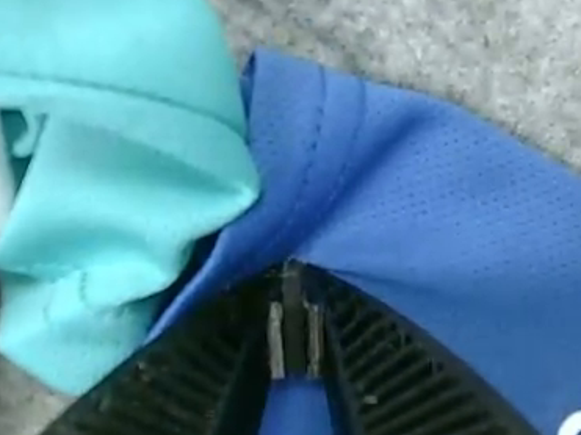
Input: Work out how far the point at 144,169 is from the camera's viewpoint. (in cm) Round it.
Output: 10cm
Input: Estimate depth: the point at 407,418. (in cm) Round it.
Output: 9cm
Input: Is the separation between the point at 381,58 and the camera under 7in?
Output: yes
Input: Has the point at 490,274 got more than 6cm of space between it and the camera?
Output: yes
